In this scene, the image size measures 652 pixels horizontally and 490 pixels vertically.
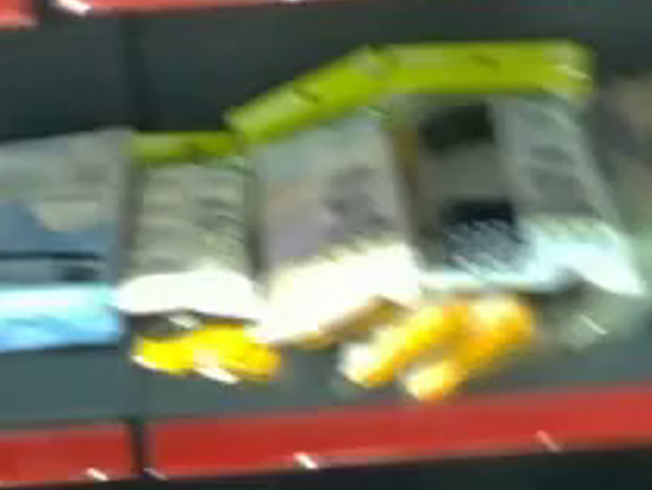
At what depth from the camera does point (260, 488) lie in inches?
43.87

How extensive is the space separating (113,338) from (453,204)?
0.270m

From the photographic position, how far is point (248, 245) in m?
0.795

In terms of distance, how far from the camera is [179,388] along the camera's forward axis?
758 mm

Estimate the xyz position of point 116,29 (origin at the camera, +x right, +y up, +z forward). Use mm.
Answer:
(-169, 172, 800)

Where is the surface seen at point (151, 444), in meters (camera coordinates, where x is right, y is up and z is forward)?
(-0.127, -0.144, 0.752)

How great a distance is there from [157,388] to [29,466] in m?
0.107

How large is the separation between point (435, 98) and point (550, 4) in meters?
0.129

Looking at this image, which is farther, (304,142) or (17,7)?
(304,142)

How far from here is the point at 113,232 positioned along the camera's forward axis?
78.7cm

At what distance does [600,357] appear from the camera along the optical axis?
0.745 m

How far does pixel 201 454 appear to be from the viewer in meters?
0.759

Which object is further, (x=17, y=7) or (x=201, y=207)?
(x=201, y=207)

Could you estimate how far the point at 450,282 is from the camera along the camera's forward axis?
71.2 centimetres

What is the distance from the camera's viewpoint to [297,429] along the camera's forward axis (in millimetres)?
756

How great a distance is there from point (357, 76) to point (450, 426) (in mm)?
285

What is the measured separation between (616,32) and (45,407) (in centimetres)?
55.2

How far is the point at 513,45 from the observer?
83.2 cm

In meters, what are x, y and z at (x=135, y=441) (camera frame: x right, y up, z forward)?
(-0.138, -0.141, 0.750)

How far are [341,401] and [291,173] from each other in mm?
183
